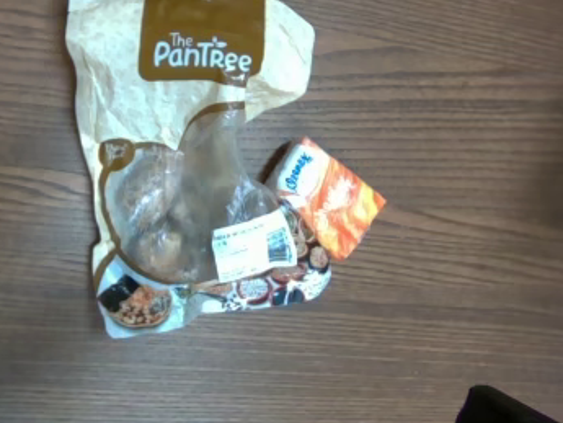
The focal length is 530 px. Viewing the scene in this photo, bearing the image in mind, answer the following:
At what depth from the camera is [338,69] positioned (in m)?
0.396

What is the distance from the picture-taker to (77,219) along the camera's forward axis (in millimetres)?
320

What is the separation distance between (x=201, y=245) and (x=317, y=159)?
100 mm

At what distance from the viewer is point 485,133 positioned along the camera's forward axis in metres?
0.446

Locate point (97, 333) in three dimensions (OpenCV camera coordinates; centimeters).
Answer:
(-11.7, 7.8, 32.3)

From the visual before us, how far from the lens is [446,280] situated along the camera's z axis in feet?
1.402

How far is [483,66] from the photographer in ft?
1.468

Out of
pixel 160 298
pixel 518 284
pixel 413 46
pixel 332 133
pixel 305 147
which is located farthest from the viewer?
pixel 518 284

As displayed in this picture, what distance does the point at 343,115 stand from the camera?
397 mm

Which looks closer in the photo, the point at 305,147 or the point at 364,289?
the point at 305,147

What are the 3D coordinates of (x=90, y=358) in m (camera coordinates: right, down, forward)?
(-0.121, 0.093, 0.321)

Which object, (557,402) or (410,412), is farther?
(557,402)

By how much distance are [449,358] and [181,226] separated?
0.244m

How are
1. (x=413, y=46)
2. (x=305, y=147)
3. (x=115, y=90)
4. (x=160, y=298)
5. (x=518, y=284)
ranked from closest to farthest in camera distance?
(x=115, y=90) < (x=160, y=298) < (x=305, y=147) < (x=413, y=46) < (x=518, y=284)

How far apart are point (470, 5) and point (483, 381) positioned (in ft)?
0.968

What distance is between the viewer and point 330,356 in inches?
15.26

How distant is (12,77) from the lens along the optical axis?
306 mm

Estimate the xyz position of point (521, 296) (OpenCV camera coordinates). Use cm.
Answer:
(19.0, 6.8, 45.5)

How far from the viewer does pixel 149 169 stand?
0.309 m

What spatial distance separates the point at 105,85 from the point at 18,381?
187 millimetres

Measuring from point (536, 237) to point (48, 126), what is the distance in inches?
15.21

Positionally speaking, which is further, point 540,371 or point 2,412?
point 540,371

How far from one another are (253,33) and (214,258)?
0.128 m
